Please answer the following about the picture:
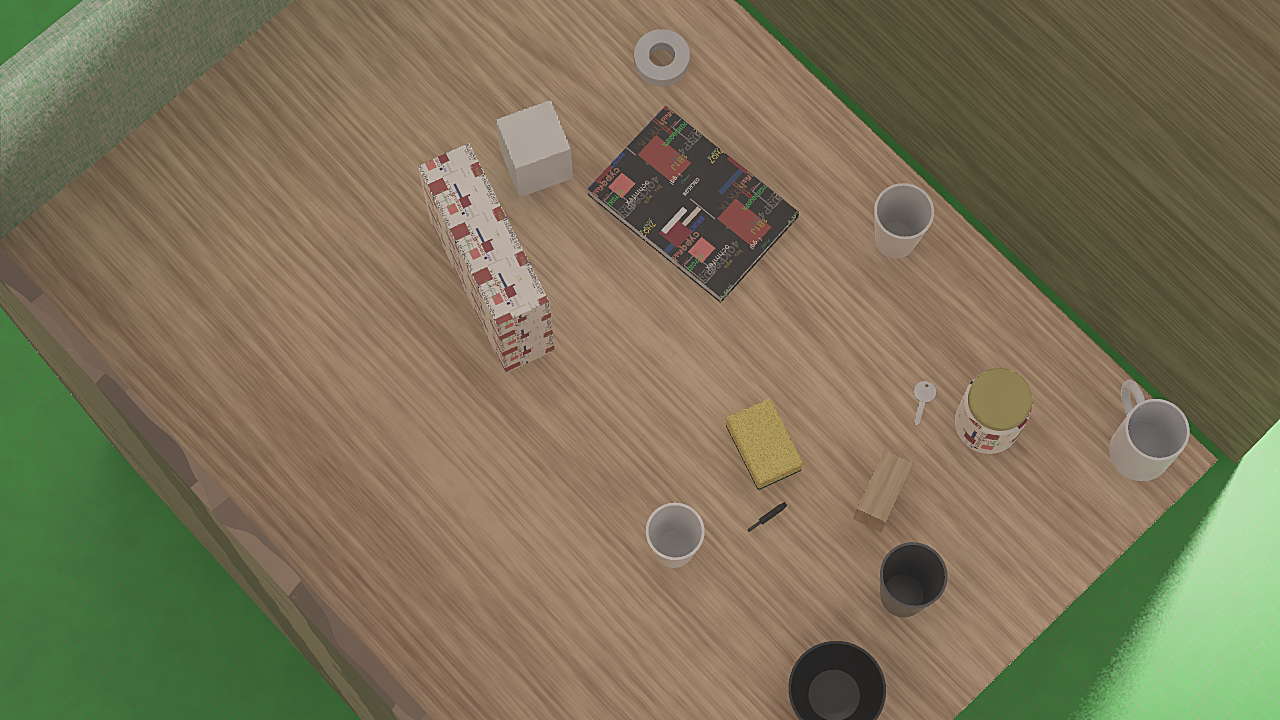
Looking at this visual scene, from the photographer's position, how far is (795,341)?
2702 millimetres

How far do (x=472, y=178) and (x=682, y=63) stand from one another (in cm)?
35.8

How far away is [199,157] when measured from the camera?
2.770 metres

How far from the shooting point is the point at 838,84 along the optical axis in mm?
3686

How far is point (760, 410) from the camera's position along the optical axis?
2644mm

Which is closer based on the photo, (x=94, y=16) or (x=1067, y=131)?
(x=94, y=16)

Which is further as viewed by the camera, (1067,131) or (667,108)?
(1067,131)

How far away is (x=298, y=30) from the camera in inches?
111.07

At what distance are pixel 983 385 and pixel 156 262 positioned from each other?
0.981 meters

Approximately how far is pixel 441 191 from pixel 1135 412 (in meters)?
0.823

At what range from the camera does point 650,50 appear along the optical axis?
2800mm

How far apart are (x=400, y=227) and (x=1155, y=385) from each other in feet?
4.433

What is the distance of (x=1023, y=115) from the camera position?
3.227 m

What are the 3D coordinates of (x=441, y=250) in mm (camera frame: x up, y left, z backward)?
(130, 236, -2735)

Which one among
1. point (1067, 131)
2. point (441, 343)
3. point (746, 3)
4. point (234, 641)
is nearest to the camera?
point (441, 343)

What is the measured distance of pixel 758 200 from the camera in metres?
2.735

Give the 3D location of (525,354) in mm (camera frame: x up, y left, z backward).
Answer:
(6, 132, -2659)
